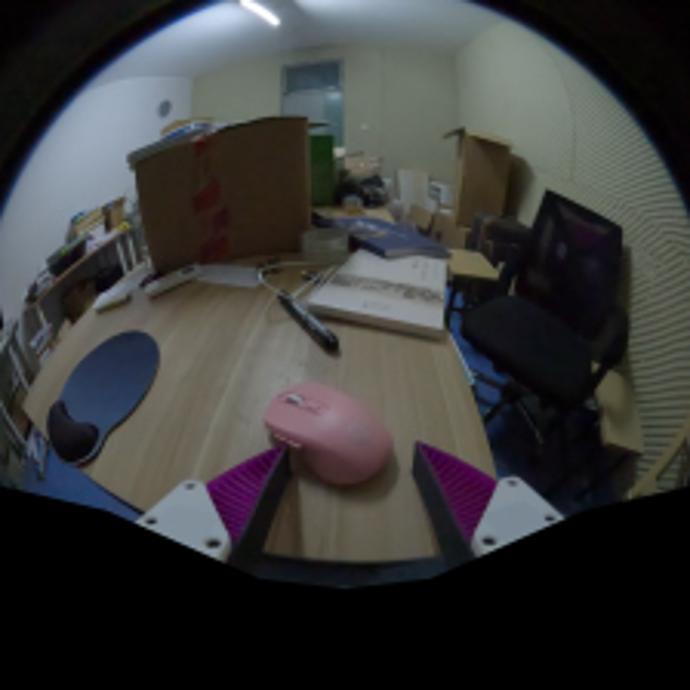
need width of the pink mouse
Options: 30mm | 57mm
57mm
What's the z-distance of the pink mouse from the camera?
Options: 287mm | 169mm
169mm
